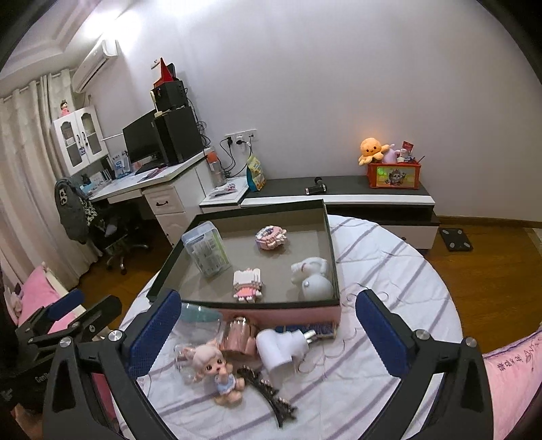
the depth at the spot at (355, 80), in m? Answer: Approx. 0.926 meters
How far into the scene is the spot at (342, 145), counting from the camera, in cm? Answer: Approx. 121.6 centimeters
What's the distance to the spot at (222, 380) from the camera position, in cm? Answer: Approx. 17.9 centimeters
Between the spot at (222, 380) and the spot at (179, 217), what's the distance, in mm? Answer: Approx. 1224 millimeters
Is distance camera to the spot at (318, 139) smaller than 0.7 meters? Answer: Nope
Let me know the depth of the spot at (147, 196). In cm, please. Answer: Approx. 121.1 centimeters
